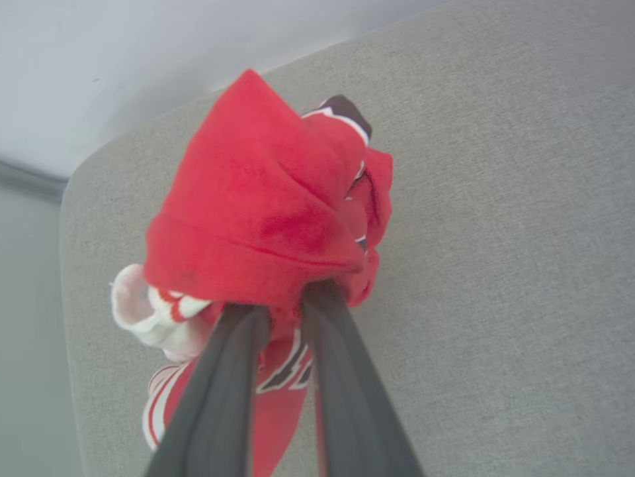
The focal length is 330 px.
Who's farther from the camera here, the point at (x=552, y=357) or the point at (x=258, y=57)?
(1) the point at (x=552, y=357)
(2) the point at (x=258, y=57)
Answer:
2
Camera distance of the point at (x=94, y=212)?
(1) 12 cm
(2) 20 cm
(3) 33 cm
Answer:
3
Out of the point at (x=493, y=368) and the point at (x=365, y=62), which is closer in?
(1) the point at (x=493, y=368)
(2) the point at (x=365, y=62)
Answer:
1
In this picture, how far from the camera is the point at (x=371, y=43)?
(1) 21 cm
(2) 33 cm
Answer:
2
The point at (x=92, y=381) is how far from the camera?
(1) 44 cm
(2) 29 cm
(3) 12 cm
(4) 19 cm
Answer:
2
